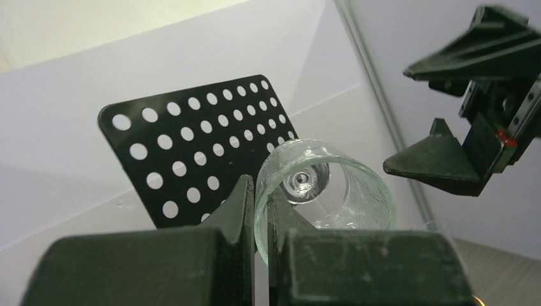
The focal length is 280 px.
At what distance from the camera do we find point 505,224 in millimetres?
760

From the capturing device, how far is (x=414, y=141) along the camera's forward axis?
91.2 centimetres

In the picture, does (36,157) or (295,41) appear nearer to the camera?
(36,157)

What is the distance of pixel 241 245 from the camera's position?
68mm

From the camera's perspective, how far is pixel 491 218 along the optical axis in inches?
31.07

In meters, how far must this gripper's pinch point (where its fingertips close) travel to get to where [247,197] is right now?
0.036

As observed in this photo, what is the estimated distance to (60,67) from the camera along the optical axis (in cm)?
64.0

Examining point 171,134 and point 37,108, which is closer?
point 171,134

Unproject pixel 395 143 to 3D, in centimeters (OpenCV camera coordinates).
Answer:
(43.4, -3.7, 95.6)

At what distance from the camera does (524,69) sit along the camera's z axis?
17.5 centimetres

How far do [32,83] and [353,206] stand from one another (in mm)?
771

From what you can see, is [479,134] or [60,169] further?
[60,169]

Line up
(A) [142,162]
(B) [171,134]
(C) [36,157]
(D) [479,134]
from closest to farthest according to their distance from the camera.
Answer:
1. (D) [479,134]
2. (A) [142,162]
3. (B) [171,134]
4. (C) [36,157]

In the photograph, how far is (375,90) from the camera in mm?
926

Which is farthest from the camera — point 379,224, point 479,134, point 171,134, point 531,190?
point 531,190

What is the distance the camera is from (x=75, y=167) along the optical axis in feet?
2.082

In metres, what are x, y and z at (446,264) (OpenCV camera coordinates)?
(0.021, 0.013, 0.032)

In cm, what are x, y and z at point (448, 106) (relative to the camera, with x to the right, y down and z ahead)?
(49.5, -13.1, 76.0)

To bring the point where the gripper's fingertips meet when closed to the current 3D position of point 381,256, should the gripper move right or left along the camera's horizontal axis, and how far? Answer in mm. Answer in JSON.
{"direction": "right", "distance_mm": 16}

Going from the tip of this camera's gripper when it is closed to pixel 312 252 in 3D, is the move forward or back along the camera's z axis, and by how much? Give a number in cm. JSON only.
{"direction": "back", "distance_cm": 11.2}

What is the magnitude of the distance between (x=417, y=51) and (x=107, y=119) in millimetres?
788

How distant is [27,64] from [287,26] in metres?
0.701

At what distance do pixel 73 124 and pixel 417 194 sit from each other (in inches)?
41.96

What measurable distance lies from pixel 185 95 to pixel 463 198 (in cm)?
86.5

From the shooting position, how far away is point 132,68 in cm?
69.4

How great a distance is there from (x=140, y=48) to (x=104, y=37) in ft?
0.432

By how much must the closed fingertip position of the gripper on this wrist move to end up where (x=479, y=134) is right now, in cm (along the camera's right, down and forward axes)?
(18.9, -3.5, 9.3)
